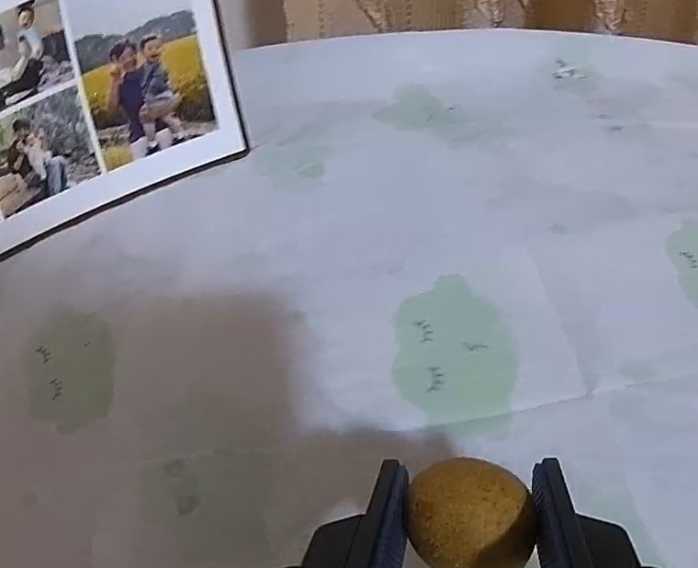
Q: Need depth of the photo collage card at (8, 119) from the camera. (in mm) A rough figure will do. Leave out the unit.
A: 256
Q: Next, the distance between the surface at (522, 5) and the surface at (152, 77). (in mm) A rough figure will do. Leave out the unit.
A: 515
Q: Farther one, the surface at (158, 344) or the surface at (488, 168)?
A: surface at (488, 168)
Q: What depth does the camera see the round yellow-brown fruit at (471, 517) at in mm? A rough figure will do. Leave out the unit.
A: 98
